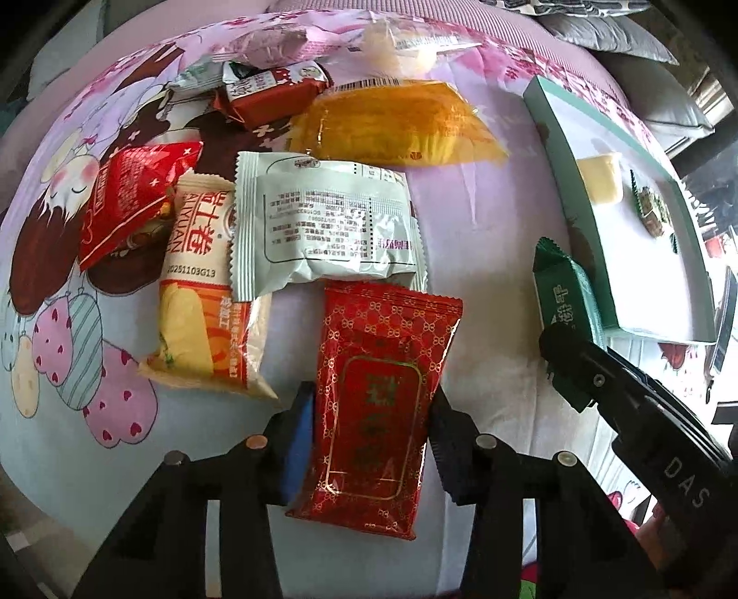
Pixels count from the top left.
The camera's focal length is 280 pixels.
The brown-red packet at <271, 91> is at a depth of 13.2cm.
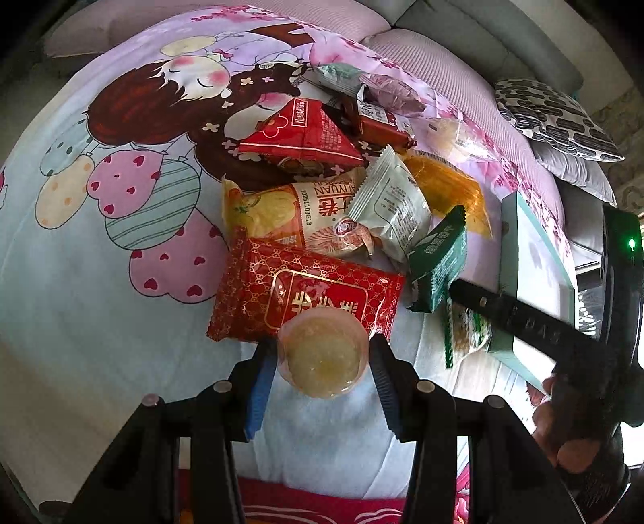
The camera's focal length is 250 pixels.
The red packet at <306, 296> is at a depth of 12.3cm.
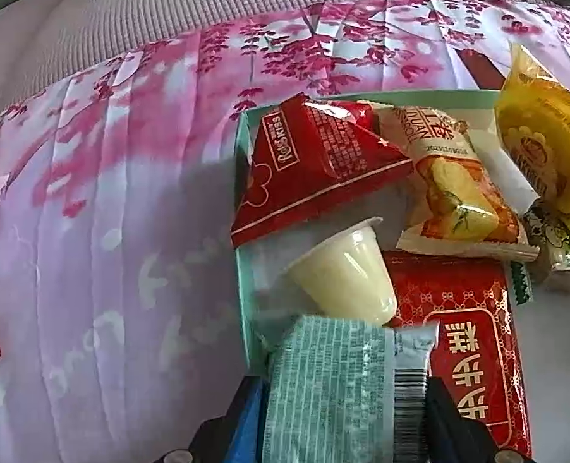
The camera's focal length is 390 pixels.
The seemingly pale green striped packet at <335, 416> is at a depth of 9.4cm.
